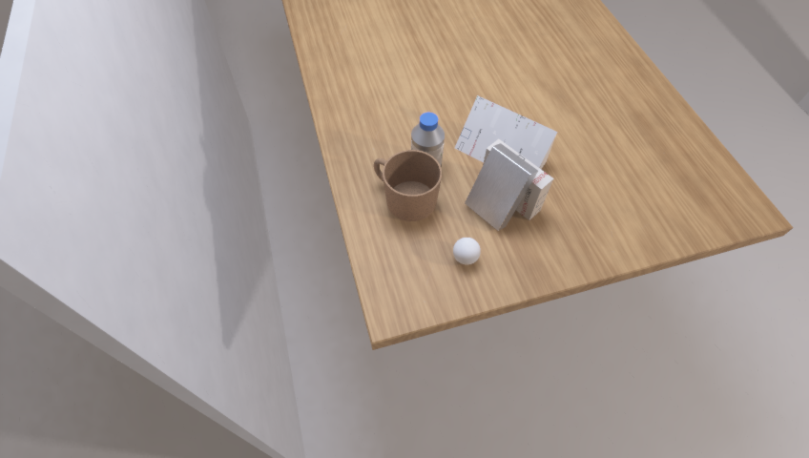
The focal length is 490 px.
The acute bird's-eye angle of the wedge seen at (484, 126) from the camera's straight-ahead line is 56 deg.
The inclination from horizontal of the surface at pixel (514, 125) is 50 deg.
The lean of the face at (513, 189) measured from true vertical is 23 deg.
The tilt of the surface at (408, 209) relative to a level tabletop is 87 deg.
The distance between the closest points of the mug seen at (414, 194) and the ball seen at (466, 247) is 75 mm.
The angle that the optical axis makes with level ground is 58 deg.
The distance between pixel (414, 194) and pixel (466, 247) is 157 mm.
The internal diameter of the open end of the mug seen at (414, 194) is 89 mm.
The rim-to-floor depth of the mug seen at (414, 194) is 75 mm.
